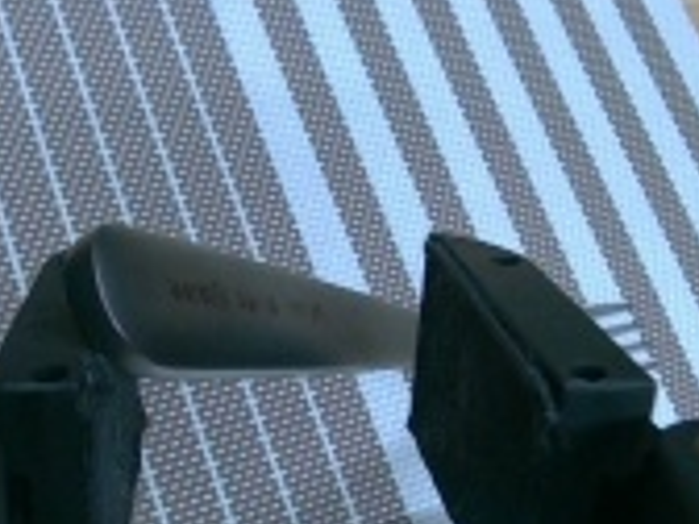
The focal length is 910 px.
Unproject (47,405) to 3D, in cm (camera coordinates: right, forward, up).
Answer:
(-2.7, 7.9, -1.3)

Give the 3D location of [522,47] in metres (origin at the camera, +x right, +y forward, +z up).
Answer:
(0.045, 0.258, 0.057)

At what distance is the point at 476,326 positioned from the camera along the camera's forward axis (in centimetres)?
9.9

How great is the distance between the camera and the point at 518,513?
87mm

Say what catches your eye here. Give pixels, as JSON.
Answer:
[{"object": "metal fork", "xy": [264, 318]}]

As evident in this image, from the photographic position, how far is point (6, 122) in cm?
18.8

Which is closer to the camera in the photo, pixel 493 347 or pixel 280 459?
pixel 493 347

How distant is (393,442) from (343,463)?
13mm

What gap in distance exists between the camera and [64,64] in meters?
0.20

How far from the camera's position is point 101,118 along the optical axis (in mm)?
197

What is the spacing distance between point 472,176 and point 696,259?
0.07 meters

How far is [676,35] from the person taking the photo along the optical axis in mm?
286

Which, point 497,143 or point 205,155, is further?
point 497,143

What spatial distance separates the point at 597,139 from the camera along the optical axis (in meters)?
0.26

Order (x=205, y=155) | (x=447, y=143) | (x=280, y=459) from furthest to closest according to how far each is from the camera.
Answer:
(x=447, y=143)
(x=205, y=155)
(x=280, y=459)

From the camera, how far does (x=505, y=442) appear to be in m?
0.09

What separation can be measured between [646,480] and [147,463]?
0.11 m

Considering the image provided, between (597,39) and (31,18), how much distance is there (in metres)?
0.16
